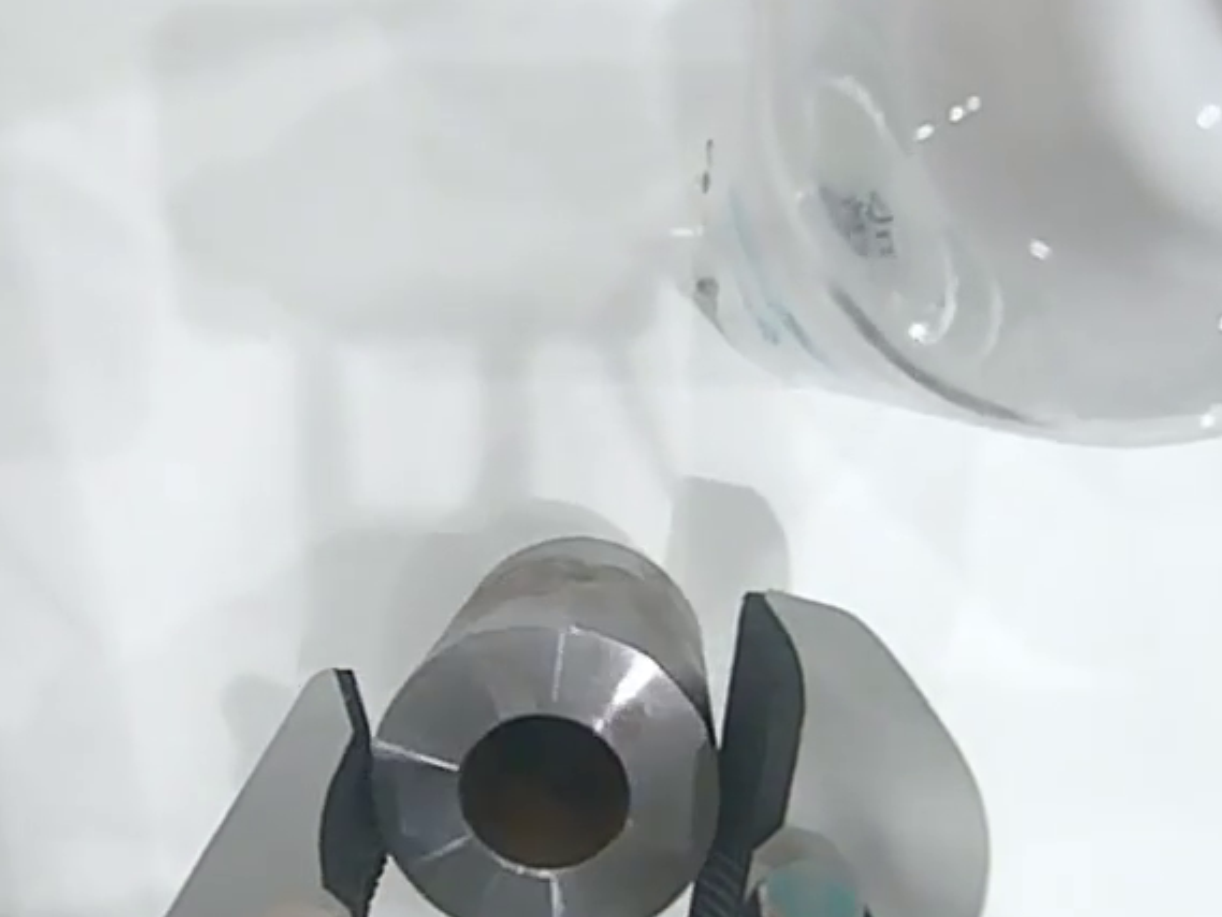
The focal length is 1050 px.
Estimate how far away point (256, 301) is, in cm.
14.8
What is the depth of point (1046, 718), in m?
0.156
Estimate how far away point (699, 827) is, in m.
0.095
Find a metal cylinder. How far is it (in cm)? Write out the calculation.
Position in the image: (540, 806)
Edges: (376, 753), (711, 735)
Apparent span = √((711 − 376)² + (753 − 735)²) = 335 px
Actual span ≈ 3.1 cm
Depth = focal length × actual span / apparent span = 1050 × 3.1 / 335 = 9.7 cm
